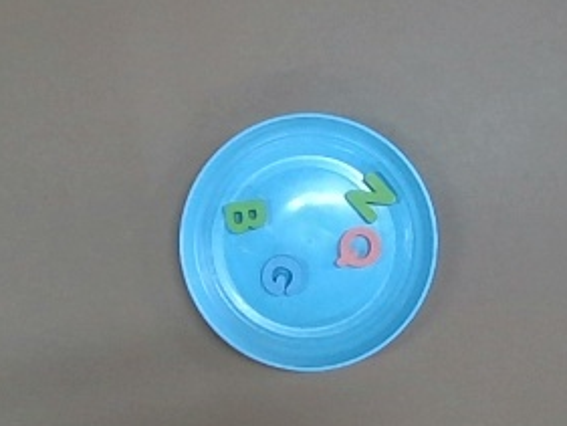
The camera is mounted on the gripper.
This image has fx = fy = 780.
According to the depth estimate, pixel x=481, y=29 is 622mm from the camera.
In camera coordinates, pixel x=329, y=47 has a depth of 626mm.
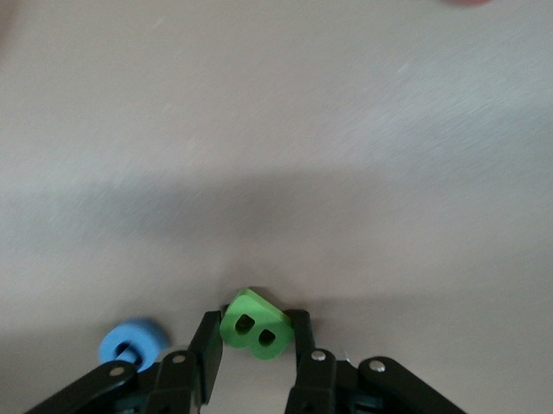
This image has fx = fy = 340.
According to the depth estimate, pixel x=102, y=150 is 159mm from the camera.
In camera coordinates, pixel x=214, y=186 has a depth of 154mm.
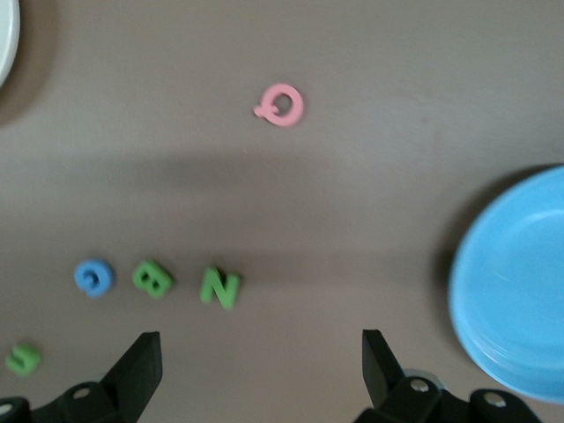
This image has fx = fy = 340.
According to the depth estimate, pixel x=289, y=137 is 283mm from the camera.
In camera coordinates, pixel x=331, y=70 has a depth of 273mm.
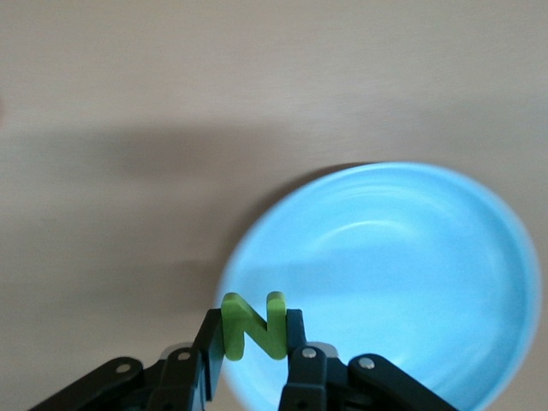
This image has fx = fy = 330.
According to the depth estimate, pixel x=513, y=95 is 205mm from the camera.
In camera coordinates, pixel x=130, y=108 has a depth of 191mm.
